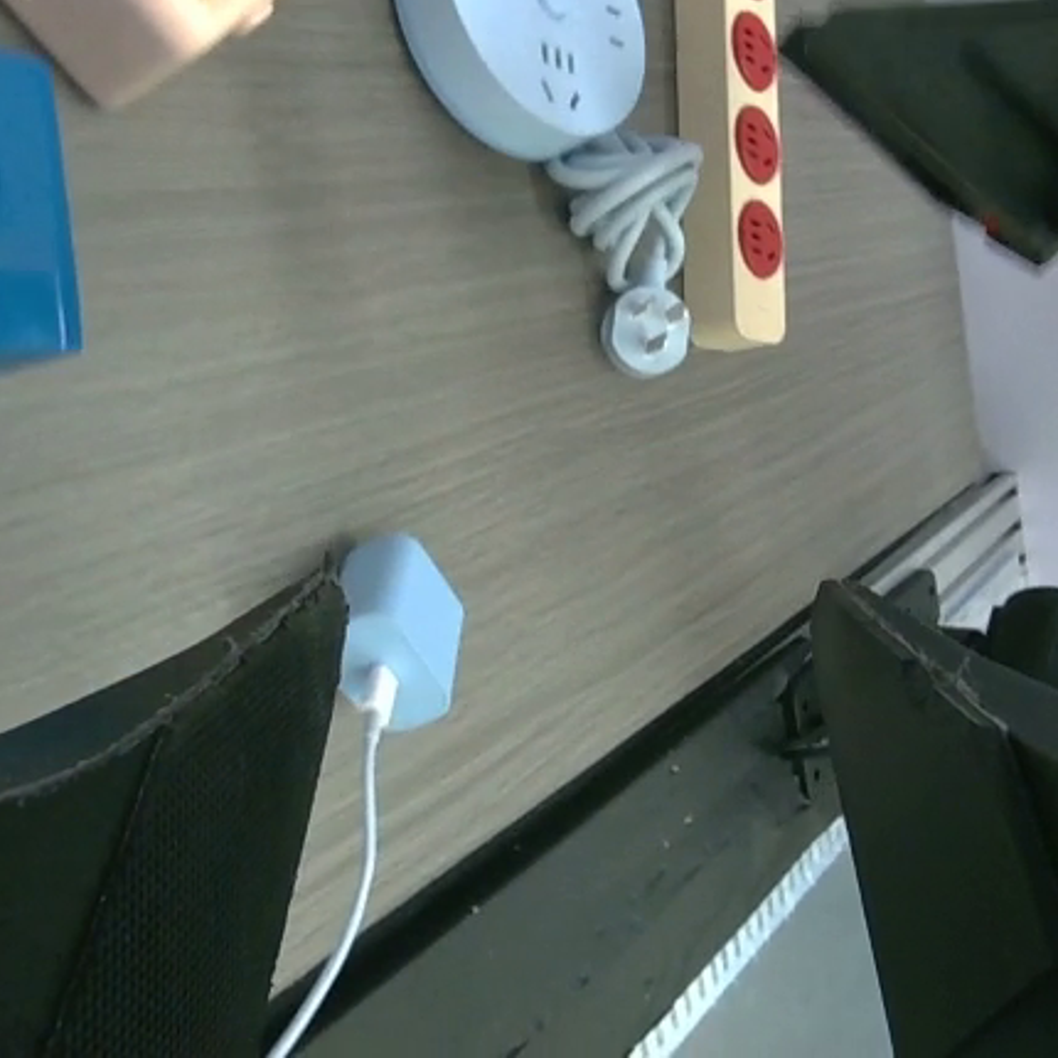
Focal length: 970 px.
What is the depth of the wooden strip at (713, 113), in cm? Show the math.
Physical size: about 5.0 cm
Endpoints: (677, 115), (778, 111)
Apparent size = sqrt((778 - 677)^2 + (115 - 111)^2) = 101 px
Distance from the camera = focal length * physical size / apparent size = 970 * 5.0 / 101 = 48.0 cm
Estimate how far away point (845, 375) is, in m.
0.585
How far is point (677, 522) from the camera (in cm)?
44.9
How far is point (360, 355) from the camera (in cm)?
31.7
